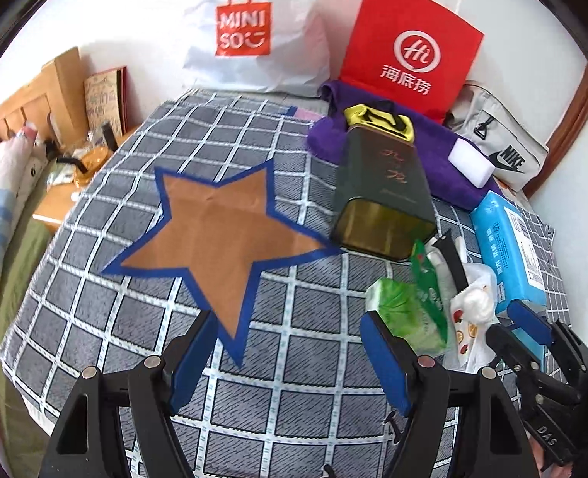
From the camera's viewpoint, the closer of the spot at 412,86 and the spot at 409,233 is the spot at 409,233.
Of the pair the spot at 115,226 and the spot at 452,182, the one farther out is the spot at 452,182.
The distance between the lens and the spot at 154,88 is 0.465 meters.
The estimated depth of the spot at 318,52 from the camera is 0.292 meters.
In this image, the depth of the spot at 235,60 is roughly 0.275 meters.
